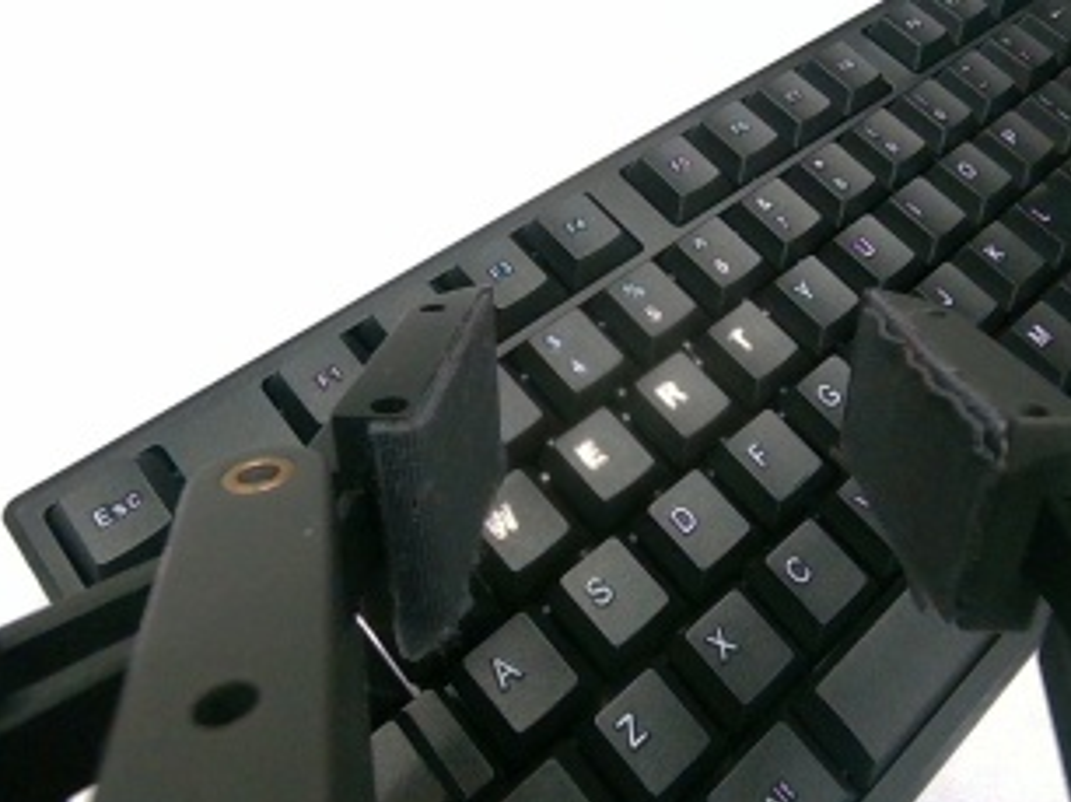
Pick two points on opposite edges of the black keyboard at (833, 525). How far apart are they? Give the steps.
True size ~ 13.2 cm
Edges: (620, 152), (958, 742)
Size in pixels = sqrt((958 - 620)**2 + (742 - 152)**2) = 680 px
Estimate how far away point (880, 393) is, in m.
0.102
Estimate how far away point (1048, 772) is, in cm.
13.4
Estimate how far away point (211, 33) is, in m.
0.197
